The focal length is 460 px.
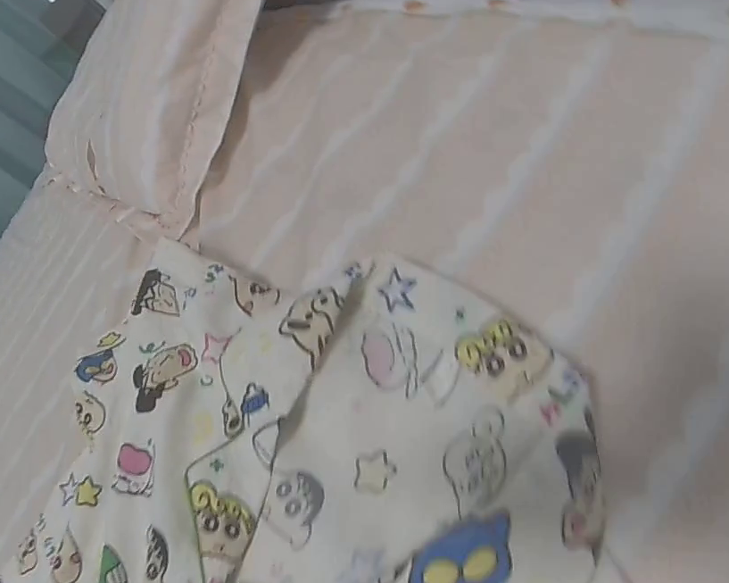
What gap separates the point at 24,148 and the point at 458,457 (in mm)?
1635

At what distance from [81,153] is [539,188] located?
620 millimetres

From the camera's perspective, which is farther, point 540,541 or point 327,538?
point 327,538

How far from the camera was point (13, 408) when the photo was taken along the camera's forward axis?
0.45 meters

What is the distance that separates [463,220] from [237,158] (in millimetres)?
274

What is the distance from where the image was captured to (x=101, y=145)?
510 millimetres

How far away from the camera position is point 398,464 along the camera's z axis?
0.745 ft

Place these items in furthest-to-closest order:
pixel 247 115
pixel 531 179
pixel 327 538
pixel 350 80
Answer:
1. pixel 247 115
2. pixel 350 80
3. pixel 531 179
4. pixel 327 538

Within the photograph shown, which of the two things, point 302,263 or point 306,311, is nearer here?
point 306,311

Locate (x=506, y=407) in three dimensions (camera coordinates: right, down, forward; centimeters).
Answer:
(6.5, 4.9, 20.6)

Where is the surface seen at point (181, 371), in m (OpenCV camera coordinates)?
(-0.127, 0.054, 0.304)

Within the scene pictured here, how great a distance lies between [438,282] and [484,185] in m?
0.09

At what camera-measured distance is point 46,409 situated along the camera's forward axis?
0.41m

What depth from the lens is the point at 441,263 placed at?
29.0 centimetres

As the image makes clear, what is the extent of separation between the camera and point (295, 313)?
0.27m

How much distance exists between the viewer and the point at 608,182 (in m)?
0.27

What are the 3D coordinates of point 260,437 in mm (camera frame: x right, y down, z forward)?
(-57, 82, 249)

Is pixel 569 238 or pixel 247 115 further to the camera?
pixel 247 115

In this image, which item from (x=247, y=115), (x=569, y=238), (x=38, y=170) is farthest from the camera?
(x=38, y=170)

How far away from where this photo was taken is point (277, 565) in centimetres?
21.0

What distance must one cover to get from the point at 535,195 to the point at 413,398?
0.14 meters

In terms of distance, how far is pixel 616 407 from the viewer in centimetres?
20.3

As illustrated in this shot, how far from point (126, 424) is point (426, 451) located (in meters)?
0.22
